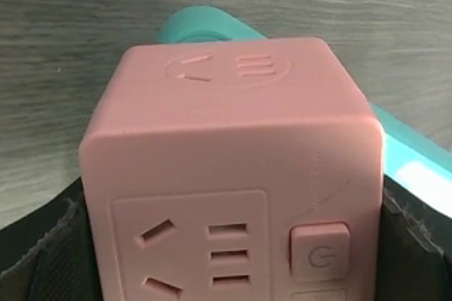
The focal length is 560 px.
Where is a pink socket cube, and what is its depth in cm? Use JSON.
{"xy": [231, 154], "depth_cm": 10.6}
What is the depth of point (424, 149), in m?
0.19
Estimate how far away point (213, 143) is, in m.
0.10
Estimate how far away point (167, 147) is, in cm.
10.5
